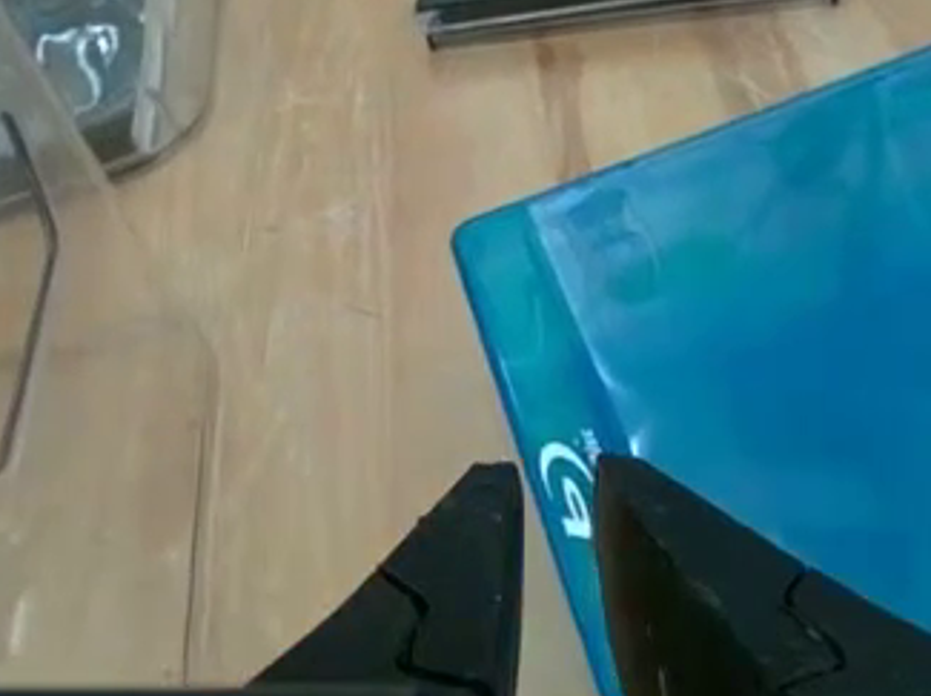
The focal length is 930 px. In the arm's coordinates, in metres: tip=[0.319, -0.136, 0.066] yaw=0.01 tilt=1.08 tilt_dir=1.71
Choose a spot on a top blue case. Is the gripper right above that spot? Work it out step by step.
Top blue case: pixel (539, 439)
Going straight down, the gripper lands at: (614, 694)
Gap right in the picture ≈ -0.006 m
Gap up in the picture ≈ 0.029 m
Picture right, in the arm's axes = (cos(yaw), sin(yaw)) = (cos(0.01), sin(0.01)) = (1.000, 0.010)
Picture up, in the arm's axes = (-sin(yaw), cos(yaw)) = (-0.010, 1.000)
Move = gap right × picture right + gap up × picture up = -0.006 × (1.000, 0.010) + 0.029 × (-0.010, 1.000) = (-0.006, 0.029) m
New position = tip + move = (0.319, -0.136) + (-0.006, 0.029) = (0.313, -0.107) m
Length of the move = √((-0.006)² + 0.029²) = 0.030 m
Lined up (within 0.02 m)? 0.030 ≥ 0.02, so no
